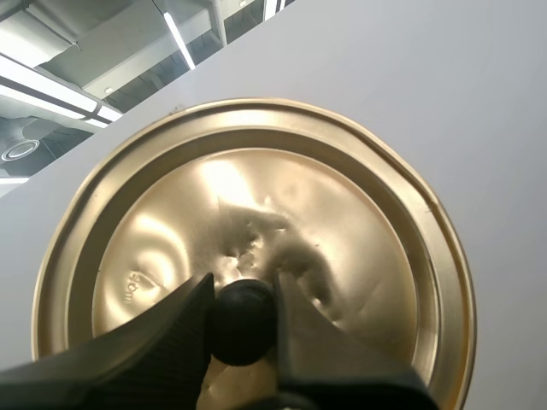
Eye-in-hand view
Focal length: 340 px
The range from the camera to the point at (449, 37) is 40cm.
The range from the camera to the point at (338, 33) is 41cm.
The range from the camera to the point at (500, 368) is 34cm.
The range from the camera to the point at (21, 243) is 36cm.
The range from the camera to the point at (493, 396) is 34cm.
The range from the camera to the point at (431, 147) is 37cm.
